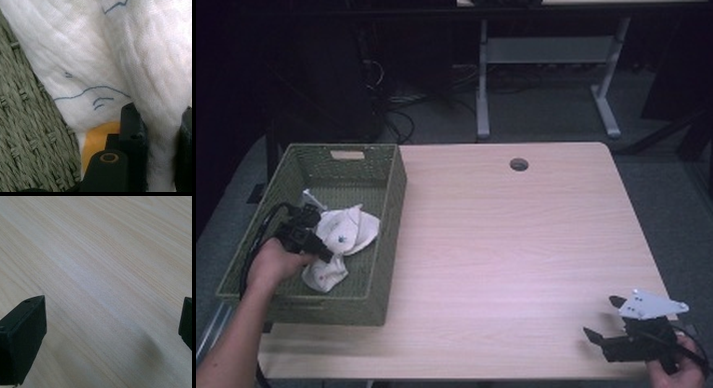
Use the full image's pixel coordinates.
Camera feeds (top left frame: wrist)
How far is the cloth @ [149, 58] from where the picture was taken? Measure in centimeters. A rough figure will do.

8

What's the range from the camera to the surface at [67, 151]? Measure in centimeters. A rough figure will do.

13

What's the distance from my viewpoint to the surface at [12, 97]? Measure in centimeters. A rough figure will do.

13

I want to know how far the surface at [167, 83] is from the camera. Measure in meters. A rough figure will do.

0.08

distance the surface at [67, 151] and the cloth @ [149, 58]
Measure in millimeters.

75

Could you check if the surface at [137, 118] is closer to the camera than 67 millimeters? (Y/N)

N.

